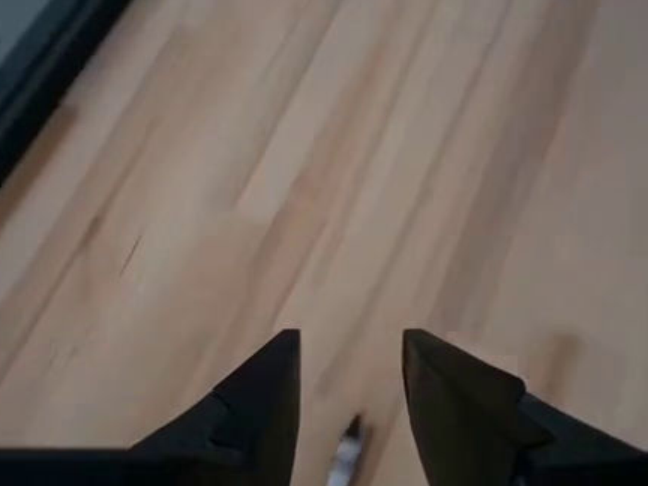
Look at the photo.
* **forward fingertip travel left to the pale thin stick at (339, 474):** 74 millimetres.
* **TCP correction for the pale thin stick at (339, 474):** Left by 0 millimetres, down by 103 millimetres.
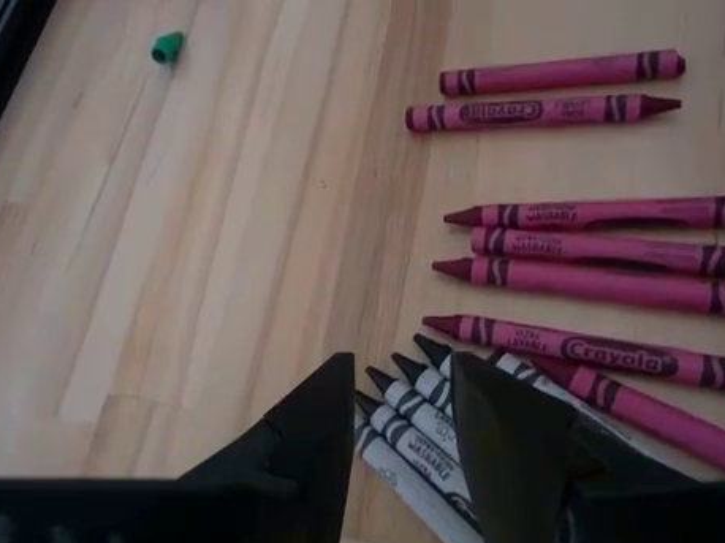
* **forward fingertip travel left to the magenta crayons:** 51 millimetres.
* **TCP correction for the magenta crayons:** Right by 60 millimetres, up by 14 millimetres.
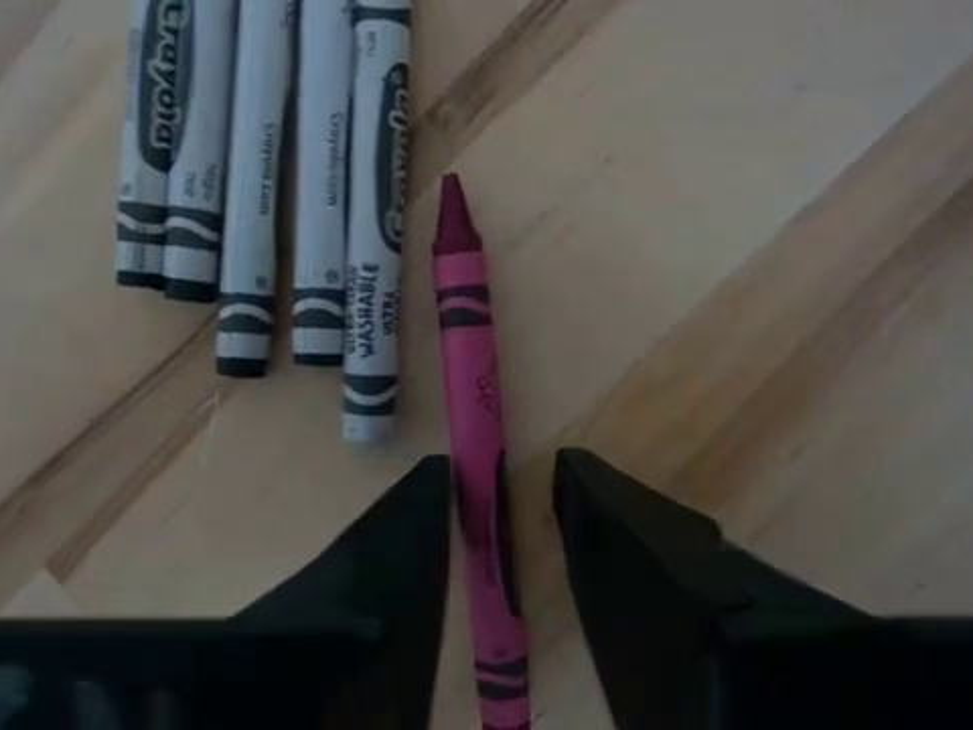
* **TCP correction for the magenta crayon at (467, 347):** Left by 8 millimetres, up by 24 millimetres.
